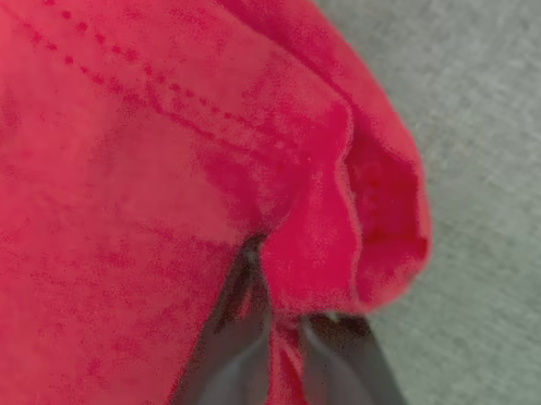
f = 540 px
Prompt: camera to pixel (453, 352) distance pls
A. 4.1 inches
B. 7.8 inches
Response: A

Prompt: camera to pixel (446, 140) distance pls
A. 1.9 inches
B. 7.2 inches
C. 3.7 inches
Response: C

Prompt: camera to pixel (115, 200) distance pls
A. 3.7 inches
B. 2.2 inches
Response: A

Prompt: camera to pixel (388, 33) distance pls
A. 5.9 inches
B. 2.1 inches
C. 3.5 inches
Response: C

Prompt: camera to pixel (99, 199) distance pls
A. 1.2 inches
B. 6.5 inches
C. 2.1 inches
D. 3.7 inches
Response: D

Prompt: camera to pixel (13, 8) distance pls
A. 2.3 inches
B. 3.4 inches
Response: B

